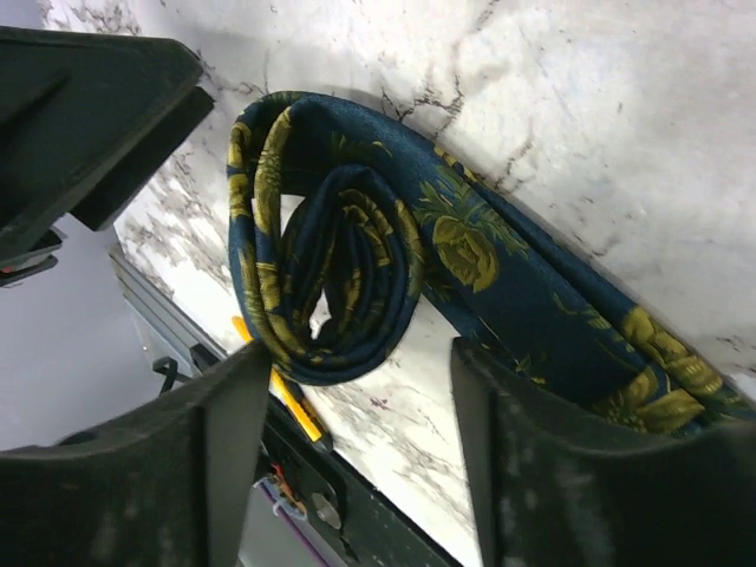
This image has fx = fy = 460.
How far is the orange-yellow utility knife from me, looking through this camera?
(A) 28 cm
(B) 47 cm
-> A
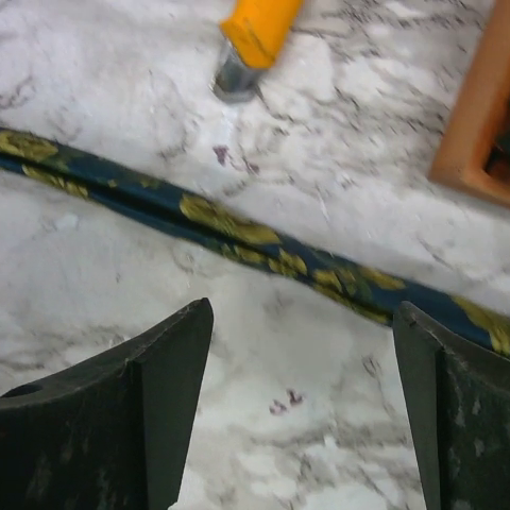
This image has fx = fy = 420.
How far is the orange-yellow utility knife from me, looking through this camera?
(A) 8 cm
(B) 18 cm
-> B
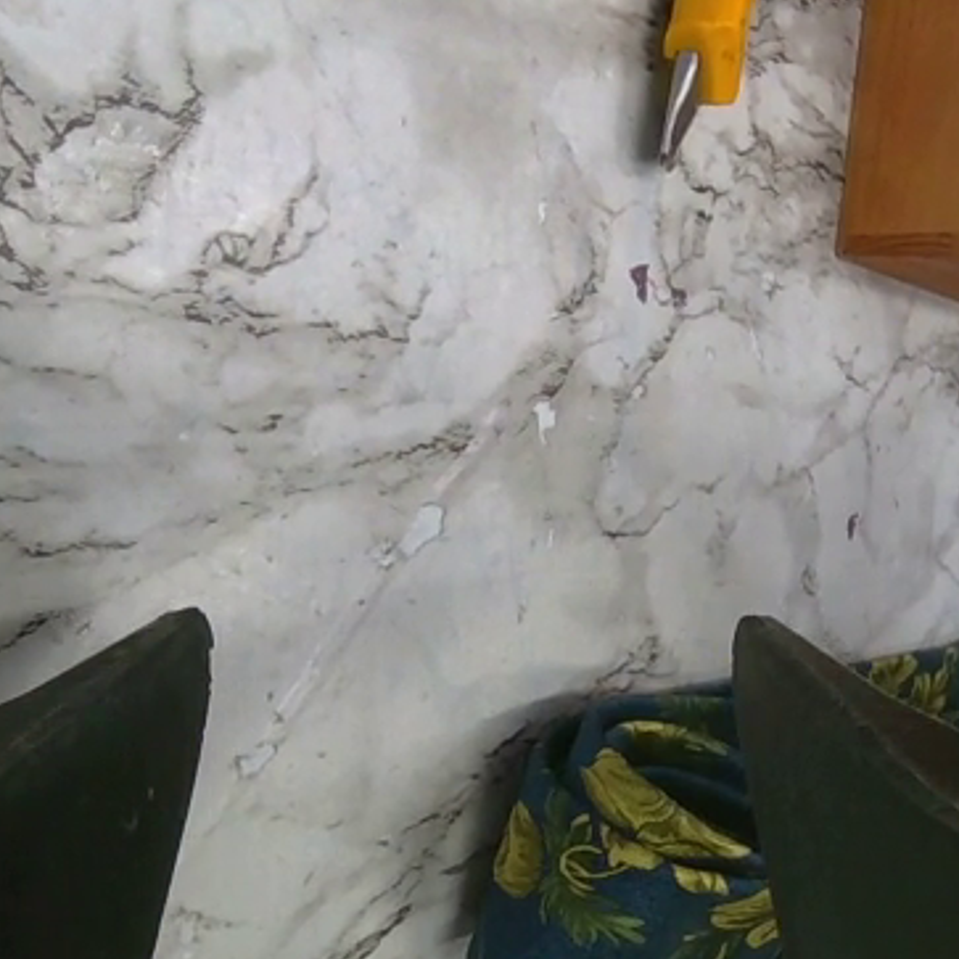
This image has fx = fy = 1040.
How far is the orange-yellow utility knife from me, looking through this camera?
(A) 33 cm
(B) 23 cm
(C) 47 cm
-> B
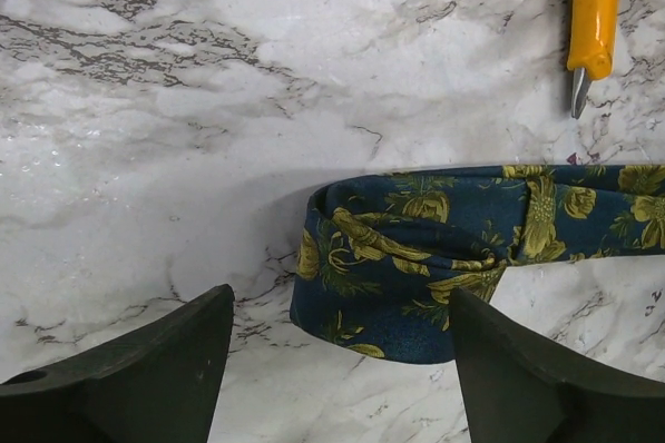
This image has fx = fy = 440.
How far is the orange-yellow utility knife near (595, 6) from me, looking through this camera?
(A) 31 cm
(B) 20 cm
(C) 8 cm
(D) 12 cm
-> B
